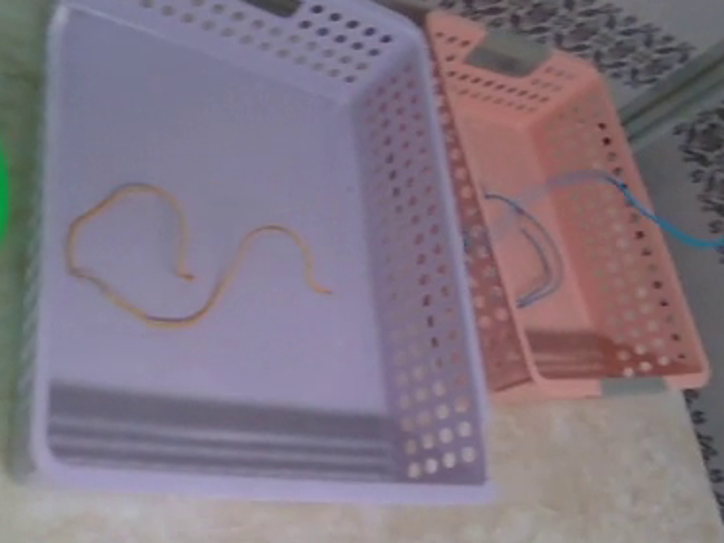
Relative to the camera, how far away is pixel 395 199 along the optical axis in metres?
0.53

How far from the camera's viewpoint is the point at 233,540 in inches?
15.71

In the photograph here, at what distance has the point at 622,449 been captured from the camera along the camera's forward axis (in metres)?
0.64

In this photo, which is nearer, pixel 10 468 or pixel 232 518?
pixel 10 468

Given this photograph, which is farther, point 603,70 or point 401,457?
point 603,70

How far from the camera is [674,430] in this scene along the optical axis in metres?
0.69

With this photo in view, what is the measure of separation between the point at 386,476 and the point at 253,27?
312mm

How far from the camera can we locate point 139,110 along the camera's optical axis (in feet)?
1.56

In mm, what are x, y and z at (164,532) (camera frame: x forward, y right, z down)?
(377, -102, 135)

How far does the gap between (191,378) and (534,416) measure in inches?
11.27

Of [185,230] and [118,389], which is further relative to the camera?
[185,230]

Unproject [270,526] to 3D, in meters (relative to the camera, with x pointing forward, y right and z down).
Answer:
(0.416, -0.051, 0.143)

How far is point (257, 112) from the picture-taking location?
0.54m

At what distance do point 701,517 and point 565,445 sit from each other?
0.17m

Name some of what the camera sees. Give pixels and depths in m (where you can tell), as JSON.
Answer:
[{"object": "tan cable", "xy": [203, 312]}, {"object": "lilac basket", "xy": [262, 10], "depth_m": 0.512}]

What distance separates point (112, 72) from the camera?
0.47m

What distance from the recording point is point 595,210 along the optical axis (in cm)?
68.4

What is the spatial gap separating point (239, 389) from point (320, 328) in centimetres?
7.8
